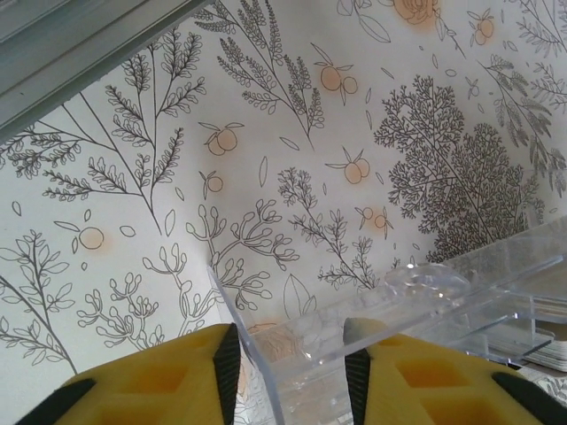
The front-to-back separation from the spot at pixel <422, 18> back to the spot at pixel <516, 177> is 3.2 centimetres.
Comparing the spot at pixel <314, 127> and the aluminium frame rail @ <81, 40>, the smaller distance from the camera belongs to the aluminium frame rail @ <81, 40>.
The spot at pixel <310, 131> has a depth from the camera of 16.8 centimetres.
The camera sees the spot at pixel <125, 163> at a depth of 14.2 centimetres.
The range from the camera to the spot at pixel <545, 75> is 21.8 centimetres.
